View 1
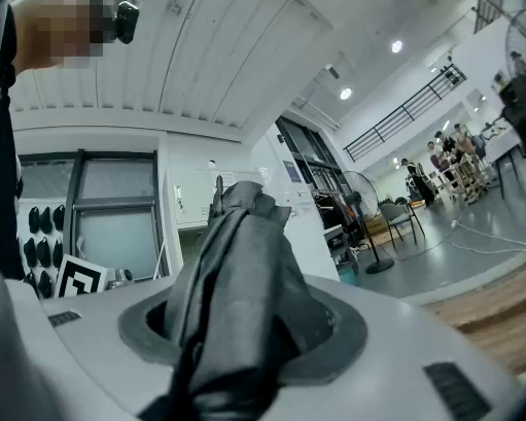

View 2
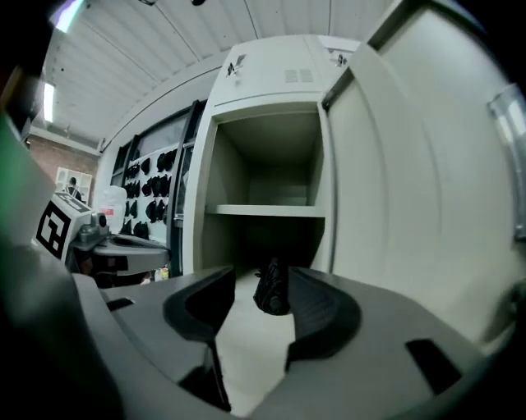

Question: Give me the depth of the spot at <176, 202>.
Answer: 3.6 ft

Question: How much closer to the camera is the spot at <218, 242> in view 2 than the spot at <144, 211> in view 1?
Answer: 3.5 ft

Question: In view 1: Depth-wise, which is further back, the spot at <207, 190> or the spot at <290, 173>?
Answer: The spot at <290, 173>

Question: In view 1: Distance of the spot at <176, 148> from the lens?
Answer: 5.3 ft

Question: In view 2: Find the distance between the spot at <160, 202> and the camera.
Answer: 4.0 ft

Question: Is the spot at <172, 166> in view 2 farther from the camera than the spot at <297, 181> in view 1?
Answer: No

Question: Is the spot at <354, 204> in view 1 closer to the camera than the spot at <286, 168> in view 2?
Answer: No

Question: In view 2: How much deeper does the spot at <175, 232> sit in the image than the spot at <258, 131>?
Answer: 2.4 ft

